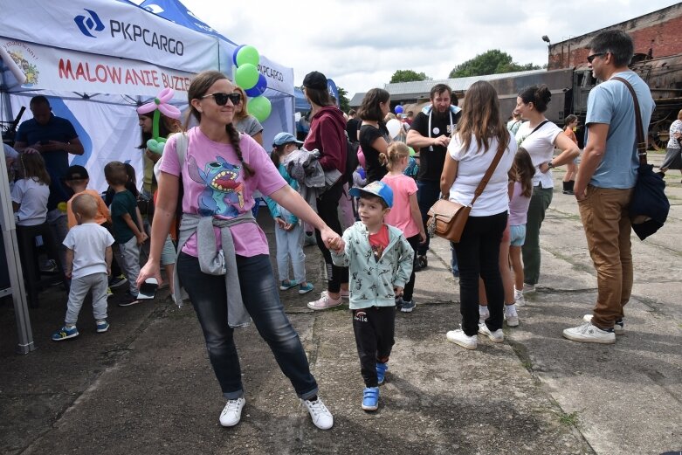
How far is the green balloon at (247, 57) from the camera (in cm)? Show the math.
Edge pixels: (236, 55), (259, 55)
Physical size: about 31.1 cm
Size in the image = 259 - 236 = 23 px
Focal length: about 500 px
Depth = focal length * physical size / size in the image = 500 * 31.1 / 23 = 676.1 cm
